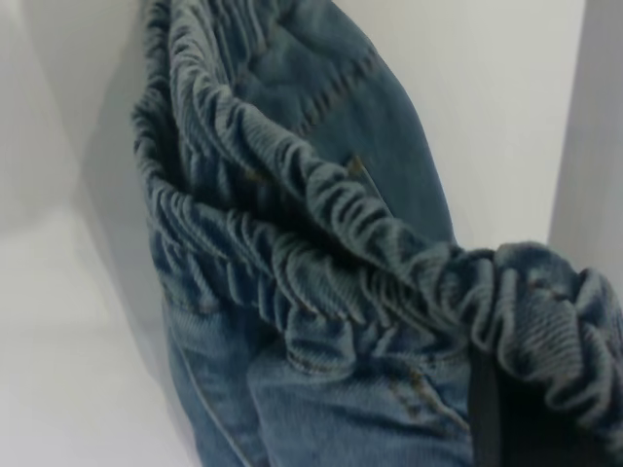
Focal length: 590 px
Between the surface at (25, 118) and the surface at (42, 451), what's closest to the camera? Answer in a sentence. -> Of the surface at (42, 451) and the surface at (25, 118), the one nearer the lens is the surface at (25, 118).
Not the pixel distance, the real one: how far is the surface at (25, 118) from the surface at (542, 79), in m? Answer in a sentence. -> distance from the surface at (25, 118) to the surface at (542, 79) is roughly 0.314 m
Measure the straight-line distance from the surface at (134, 406) to the surface at (65, 289). In m, please. Reply in plain English. -> Straight-line distance, the surface at (134, 406) to the surface at (65, 289): 0.064 m.
Camera distance of the surface at (525, 210), in m? Answer in a sentence. -> From the lens, the surface at (525, 210) is about 0.425 m away.
